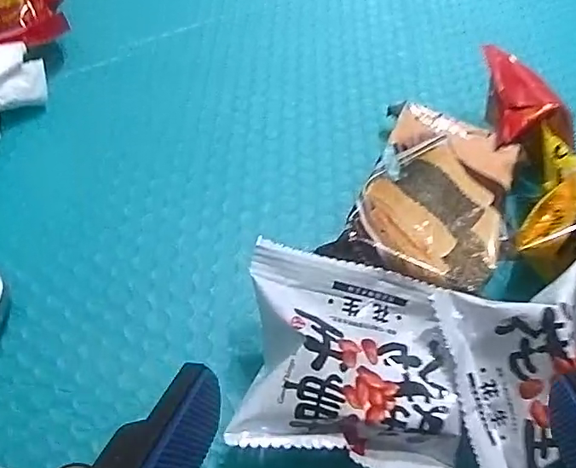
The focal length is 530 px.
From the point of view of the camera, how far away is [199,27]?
10.44 inches

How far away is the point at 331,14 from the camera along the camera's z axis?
10.91 inches

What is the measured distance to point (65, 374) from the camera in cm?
16.2

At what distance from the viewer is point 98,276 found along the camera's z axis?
0.183 meters

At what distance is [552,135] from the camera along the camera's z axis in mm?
207

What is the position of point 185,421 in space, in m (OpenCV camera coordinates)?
(-0.022, 0.037, 0.100)

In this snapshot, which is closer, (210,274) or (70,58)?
(210,274)

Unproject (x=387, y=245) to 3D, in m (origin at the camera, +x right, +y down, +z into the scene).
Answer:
(0.033, 0.004, 0.174)

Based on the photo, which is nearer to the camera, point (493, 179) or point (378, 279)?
point (378, 279)

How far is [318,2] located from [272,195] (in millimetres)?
141

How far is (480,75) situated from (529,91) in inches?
2.25

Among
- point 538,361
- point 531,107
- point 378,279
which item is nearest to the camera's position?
point 538,361

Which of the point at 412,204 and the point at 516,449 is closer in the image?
the point at 516,449

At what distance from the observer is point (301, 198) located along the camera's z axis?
8.25 inches

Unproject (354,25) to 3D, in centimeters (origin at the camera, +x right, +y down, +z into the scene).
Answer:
(3.4, -11.6, 27.4)

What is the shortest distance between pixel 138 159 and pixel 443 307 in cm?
13.8

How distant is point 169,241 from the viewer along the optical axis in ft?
0.636

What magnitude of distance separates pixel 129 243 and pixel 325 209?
7.8 cm

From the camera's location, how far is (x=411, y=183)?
7.61 inches

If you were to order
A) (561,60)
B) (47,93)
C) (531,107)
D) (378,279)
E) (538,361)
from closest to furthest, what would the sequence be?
(538,361) → (378,279) → (531,107) → (47,93) → (561,60)

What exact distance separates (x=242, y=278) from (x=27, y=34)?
0.541 feet

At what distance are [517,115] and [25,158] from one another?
218 mm

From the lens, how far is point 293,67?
0.253 metres
